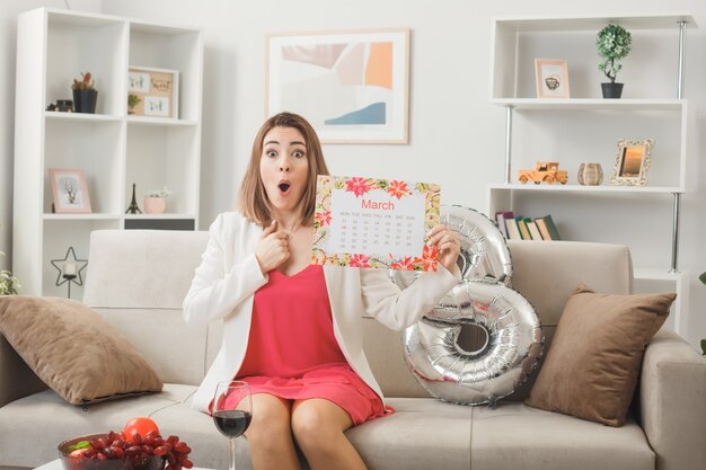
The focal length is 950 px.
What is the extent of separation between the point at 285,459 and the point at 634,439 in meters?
0.85

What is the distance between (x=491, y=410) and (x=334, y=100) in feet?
8.33

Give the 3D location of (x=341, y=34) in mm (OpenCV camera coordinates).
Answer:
(-59, -1008, 4781)

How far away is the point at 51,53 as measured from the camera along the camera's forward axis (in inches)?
186

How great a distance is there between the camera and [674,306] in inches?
158

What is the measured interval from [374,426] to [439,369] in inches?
13.8

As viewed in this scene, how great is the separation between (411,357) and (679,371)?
75 centimetres

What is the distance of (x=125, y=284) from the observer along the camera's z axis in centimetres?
298

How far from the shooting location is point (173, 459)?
5.69 feet

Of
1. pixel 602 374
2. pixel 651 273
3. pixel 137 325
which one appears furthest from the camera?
pixel 651 273

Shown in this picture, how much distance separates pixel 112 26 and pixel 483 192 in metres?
2.01

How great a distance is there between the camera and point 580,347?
2.51 m

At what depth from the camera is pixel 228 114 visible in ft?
16.6

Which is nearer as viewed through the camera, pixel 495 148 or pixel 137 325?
pixel 137 325

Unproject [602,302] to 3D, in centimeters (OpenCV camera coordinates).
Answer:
(68, 18, 258)

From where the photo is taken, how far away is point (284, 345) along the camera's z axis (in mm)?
2512

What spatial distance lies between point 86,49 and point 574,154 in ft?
8.10

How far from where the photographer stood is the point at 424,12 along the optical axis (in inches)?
184

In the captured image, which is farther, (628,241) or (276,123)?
(628,241)

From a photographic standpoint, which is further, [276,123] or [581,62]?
[581,62]

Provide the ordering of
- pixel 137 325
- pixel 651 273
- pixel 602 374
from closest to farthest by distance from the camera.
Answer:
pixel 602 374 → pixel 137 325 → pixel 651 273

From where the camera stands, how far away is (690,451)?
2256 mm

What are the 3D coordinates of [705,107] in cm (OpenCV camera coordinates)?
(156, -56, 421)
